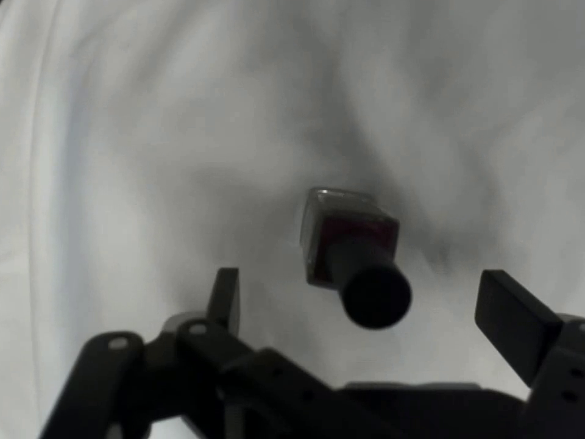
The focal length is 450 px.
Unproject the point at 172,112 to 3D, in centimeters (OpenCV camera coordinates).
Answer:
(-4.7, -4.2, 17.3)

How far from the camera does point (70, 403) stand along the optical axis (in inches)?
3.38

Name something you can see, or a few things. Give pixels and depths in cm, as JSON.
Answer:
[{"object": "dark red nail polish bottle", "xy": [353, 225], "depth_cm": 13.8}]

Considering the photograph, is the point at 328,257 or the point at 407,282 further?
the point at 328,257

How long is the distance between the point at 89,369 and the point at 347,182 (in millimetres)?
118

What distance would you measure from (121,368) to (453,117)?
0.482 feet

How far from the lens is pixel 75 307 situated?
0.609 ft

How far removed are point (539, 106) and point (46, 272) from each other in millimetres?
203

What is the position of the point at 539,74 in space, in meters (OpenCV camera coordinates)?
(0.093, -0.055, 0.173)

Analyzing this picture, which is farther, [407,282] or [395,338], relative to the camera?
[395,338]

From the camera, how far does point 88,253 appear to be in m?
0.182

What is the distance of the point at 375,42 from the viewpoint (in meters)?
0.169

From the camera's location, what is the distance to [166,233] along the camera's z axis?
184 mm

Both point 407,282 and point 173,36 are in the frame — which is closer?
point 407,282

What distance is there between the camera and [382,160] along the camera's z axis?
18.0 cm

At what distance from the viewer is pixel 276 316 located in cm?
19.4

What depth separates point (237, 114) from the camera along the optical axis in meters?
0.174

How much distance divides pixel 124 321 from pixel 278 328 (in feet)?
0.220
